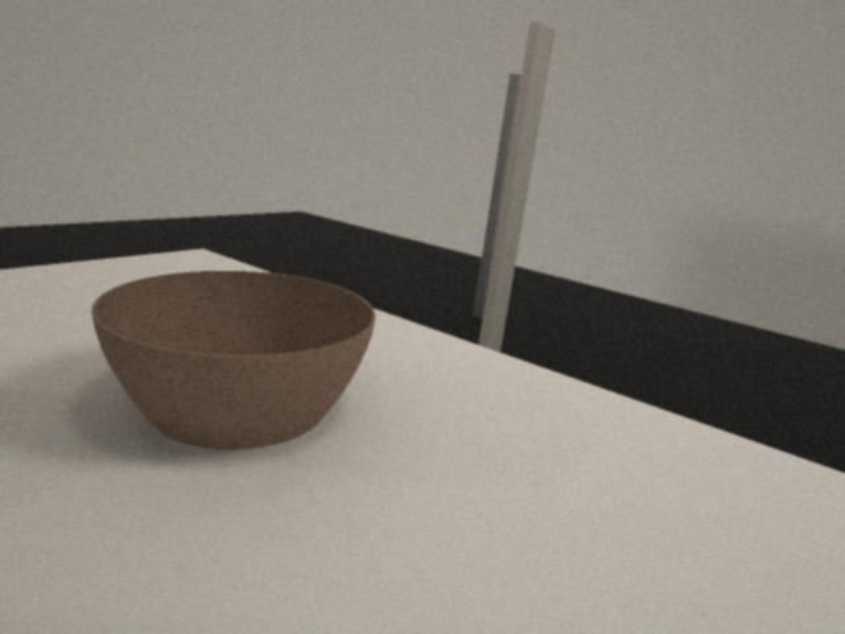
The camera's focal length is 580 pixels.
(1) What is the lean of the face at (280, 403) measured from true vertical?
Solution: about 21°
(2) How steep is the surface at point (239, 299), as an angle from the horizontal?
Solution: about 74°
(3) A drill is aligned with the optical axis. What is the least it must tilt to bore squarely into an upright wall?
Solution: about 18°
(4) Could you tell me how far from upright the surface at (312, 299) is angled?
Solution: about 13°
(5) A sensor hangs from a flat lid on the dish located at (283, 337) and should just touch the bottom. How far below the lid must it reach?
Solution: about 46 millimetres
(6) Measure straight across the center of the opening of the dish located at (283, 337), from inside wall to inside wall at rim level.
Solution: about 120 millimetres
